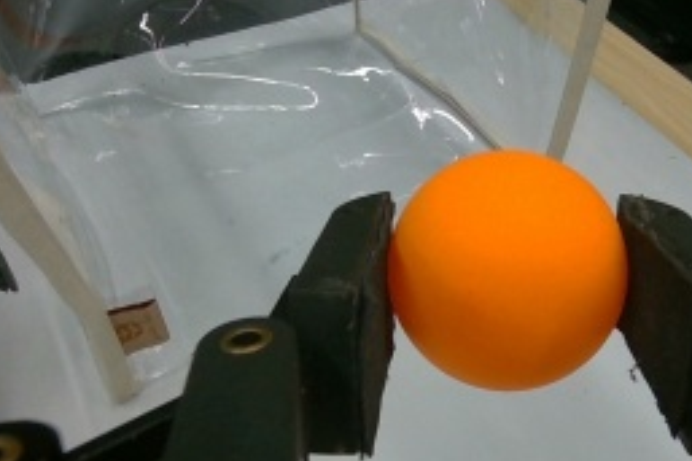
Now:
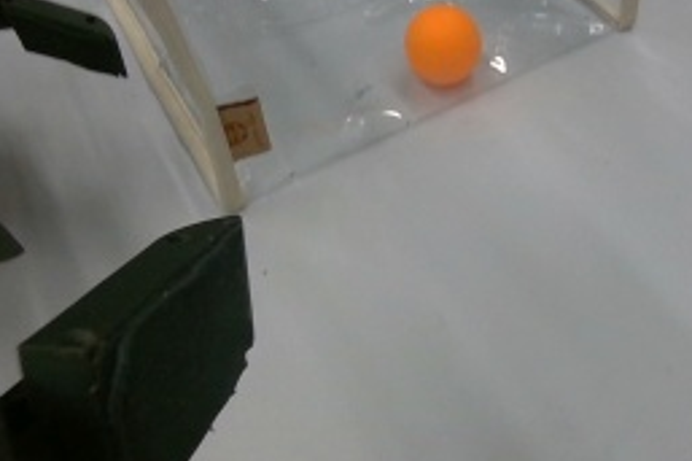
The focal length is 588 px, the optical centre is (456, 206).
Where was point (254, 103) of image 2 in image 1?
[151, 305]
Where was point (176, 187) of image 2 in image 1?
[64, 366]
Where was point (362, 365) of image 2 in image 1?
out of view
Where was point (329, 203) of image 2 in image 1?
hidden
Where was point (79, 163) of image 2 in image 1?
out of view
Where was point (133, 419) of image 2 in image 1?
on the gripper
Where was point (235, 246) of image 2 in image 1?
on the gripper
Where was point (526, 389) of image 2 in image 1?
out of view
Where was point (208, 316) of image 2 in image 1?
on the gripper
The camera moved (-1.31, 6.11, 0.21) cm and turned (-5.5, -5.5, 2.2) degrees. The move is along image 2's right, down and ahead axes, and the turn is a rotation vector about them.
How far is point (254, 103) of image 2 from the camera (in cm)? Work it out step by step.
Same point in image 1: (151, 305)
Lens distortion: small
With the camera's turn undone = (151, 305) rotated by (5.5, 5.5, -2.2) degrees = (225, 255)
Disparity in y = 255 - 103 = 152 px
Pixels from centre = 255 - 206 = 49 px
Depth = (focal length * move down - pixels from centre * move ahead) / disparity = (588 * 6.11 - 49 * 0.21) / 152 = (3592.68 - 10.29) / 152 = 3582.39 / 152 = 23.6 cm
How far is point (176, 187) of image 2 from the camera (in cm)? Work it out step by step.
Same point in image 1: (64, 366)
Lens distortion: small
With the camera's turn undone = (64, 366) rotated by (5.5, 5.5, -2.2) degrees = (153, 312)
Disparity in y = 312 - 187 = 125 px
Pixels from centre = 312 - 206 = 106 px
Depth = (focal length * move down - pixels from centre * move ahead) / disparity = (588 * 6.11 - 106 * 0.21) / 125 = (3592.68 - 22.26) / 125 = 3570.42 / 125 = 28.6 cm
